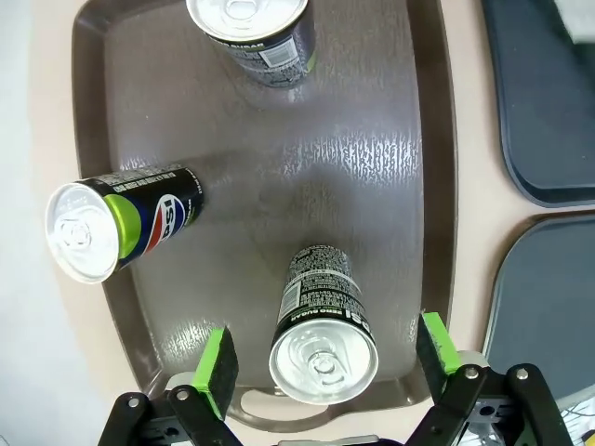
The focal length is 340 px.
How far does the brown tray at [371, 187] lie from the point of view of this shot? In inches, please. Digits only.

9.6

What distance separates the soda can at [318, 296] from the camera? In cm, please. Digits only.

16.4

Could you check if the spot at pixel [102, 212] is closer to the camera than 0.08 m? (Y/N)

N.

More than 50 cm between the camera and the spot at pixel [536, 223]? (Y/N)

N.

